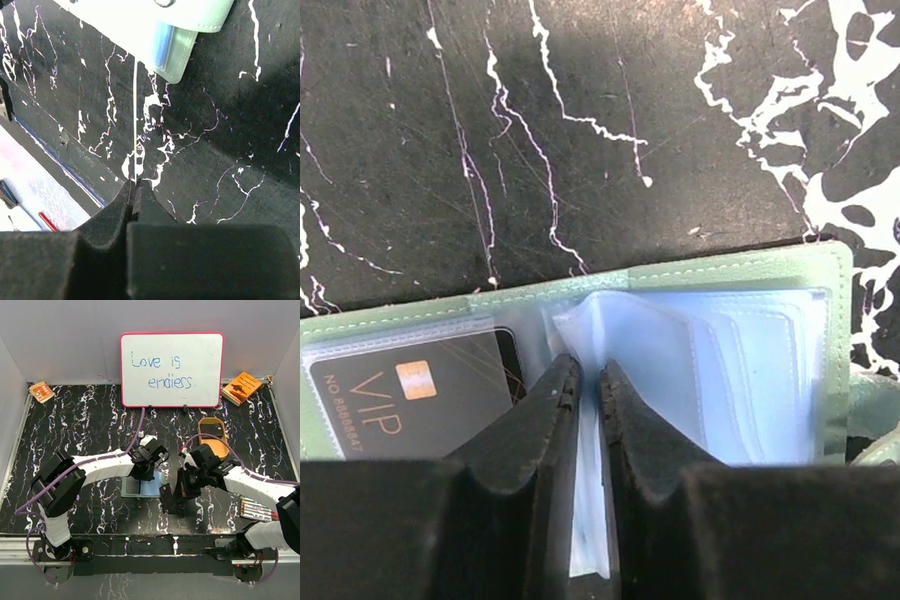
Input: Guess how far the card holder located at x=757, y=356 is from the lens. Report lengths in m.
Output: 0.149 m
Input: need distance the dark credit card located at x=403, y=394 to the card holder located at x=757, y=356
Report lengths in m.
Output: 0.099 m
Input: How much distance separates the camera from point x=834, y=159, in m?
Output: 0.135 m
Input: between the dark credit card located at x=403, y=394 and point x=849, y=36 which is further from camera
Output: the dark credit card located at x=403, y=394
Input: Let me know the depth of point x=784, y=225. Report lengths in m.
Output: 0.141 m
Input: For this image, is the camera closer to point x=771, y=445 or not, when compared with point x=666, y=459? Reply YES or NO.
Output: NO
Input: Could you estimate how far point x=412, y=361 is from the camera, in m?
Output: 0.148 m
